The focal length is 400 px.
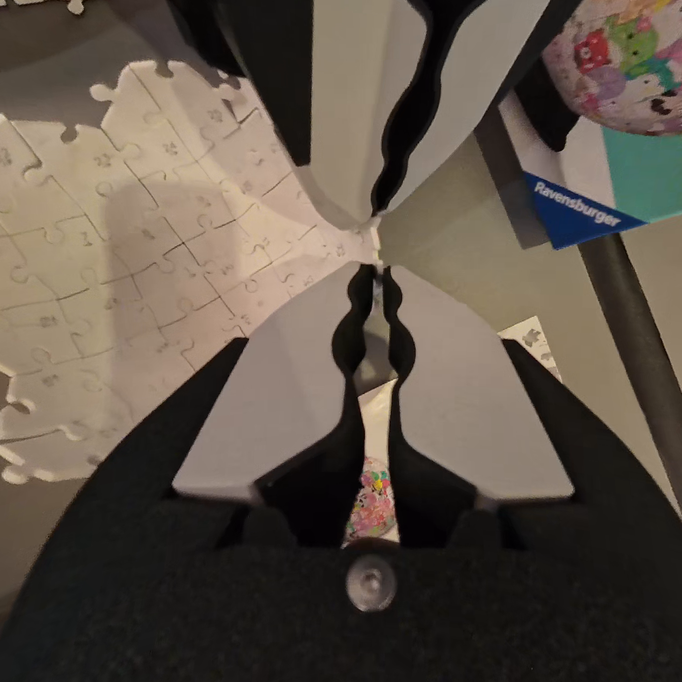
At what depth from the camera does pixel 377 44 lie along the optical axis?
7.3 cm

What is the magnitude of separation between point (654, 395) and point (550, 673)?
21.3cm

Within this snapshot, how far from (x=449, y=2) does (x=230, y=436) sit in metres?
0.096

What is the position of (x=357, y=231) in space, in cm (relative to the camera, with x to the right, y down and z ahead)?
(0.7, -4.2, 14.6)

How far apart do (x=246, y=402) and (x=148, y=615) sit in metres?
0.036

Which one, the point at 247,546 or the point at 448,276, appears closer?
the point at 247,546

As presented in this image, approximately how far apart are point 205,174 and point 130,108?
0.033 metres

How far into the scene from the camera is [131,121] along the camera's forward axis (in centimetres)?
14.5

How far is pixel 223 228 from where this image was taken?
17.8 cm

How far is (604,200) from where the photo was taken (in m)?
0.145

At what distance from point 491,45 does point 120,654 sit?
0.408 feet

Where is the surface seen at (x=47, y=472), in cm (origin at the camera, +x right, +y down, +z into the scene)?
(-8.1, 3.5, 12.6)

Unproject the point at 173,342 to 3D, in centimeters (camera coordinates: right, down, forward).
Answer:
(-6.8, -0.1, 17.6)

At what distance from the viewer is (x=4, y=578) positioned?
0.213m

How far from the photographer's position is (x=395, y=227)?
189 mm

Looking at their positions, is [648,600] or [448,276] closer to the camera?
[648,600]

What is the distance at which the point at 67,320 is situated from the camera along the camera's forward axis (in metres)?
0.151

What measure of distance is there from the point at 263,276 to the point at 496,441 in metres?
0.138

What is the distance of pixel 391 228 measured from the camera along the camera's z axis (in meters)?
0.189

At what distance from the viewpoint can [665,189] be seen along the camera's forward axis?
0.409ft
